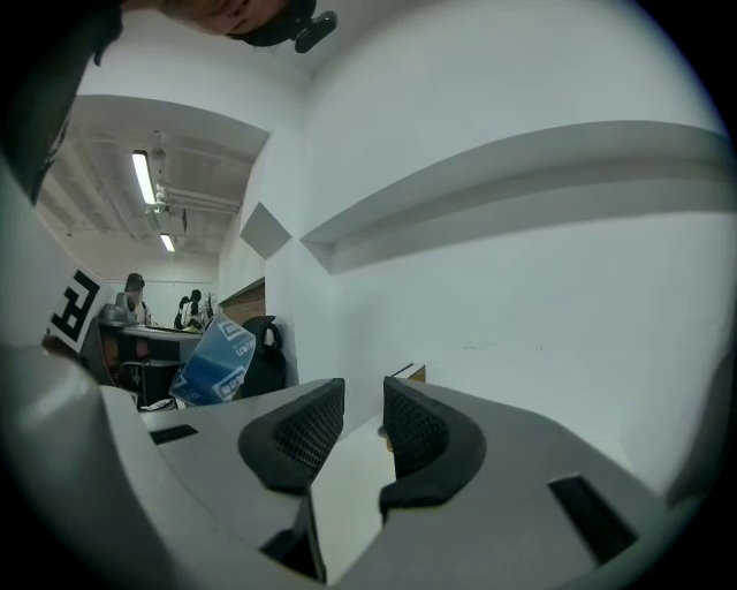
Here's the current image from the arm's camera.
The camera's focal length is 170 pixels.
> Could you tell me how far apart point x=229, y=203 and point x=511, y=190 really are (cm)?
~322.6 cm.
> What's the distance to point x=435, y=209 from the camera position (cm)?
~47.5 cm.
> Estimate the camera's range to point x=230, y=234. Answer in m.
~2.554 m.
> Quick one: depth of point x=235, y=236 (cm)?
~213.6 cm.
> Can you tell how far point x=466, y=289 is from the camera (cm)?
~42.8 cm.
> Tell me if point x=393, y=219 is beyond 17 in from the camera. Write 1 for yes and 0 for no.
1
